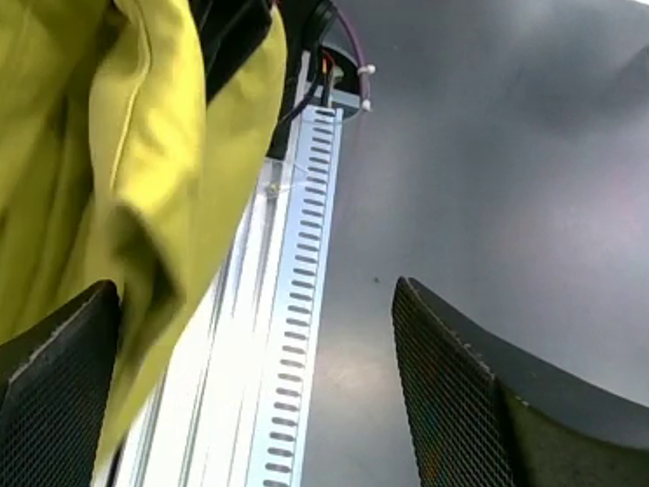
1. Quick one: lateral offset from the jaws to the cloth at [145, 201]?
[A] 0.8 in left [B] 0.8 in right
[A] 0.8 in left
